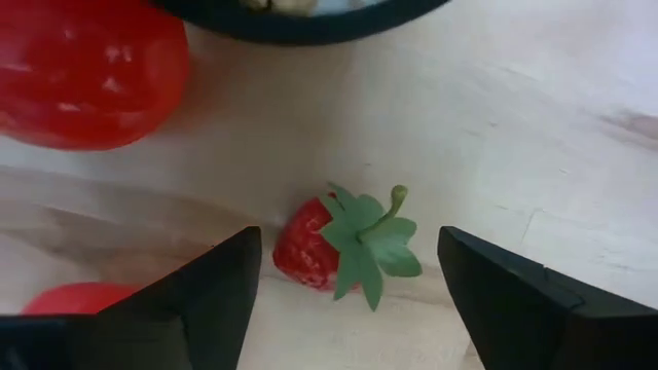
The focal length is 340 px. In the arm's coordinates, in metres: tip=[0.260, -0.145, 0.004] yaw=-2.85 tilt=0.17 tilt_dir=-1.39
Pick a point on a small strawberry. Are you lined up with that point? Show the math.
Small strawberry: at (334, 247)
Where the gripper would land: (360, 241)
Gap right in the picture ≈ -0.009 m
Gap up in the picture ≈ -0.001 m
Picture right, in the arm's axes = (cos(yaw), sin(yaw)) = (cos(-2.85), sin(-2.85)) = (-0.958, -0.287)
Picture up, in the arm's axes = (-sin(yaw), cos(yaw)) = (0.287, -0.958)
Move = gap right * picture right + gap up * picture up = -0.009 * (-0.958, -0.287) + (-0.001) * (0.287, -0.958) = (0.008, 0.004) m
Target = tip + move = (0.260, -0.145) + (0.008, 0.004) = (0.268, -0.141) m
Distance to move = sqrt(0.008^2 + 0.004^2) = 0.009 m
Lined up (within 0.02 m)? 0.009 < 0.02, so yes
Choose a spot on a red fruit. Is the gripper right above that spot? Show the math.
Red fruit: at (87, 66)
Where the gripper would land: (360, 241)
Gap right in the picture ≈ -0.063 m
Gap up in the picture ≈ 0.050 m
Picture right, in the arm's axes = (cos(yaw), sin(yaw)) = (cos(-2.85), sin(-2.85)) = (-0.958, -0.287)
Picture up, in the arm's axes = (-sin(yaw), cos(yaw)) = (0.287, -0.958)
Move = gap right * picture right + gap up * picture up = -0.063 * (-0.958, -0.287) + 0.050 * (0.287, -0.958) = (0.075, -0.030) m
Target = tip + move = (0.260, -0.145) + (0.075, -0.030) = (0.335, -0.175) m
Distance to move = sqrt(0.075^2 + (-0.030)^2) = 0.081 m
Lined up (within 0.02 m)? 0.081 >= 0.02, so no
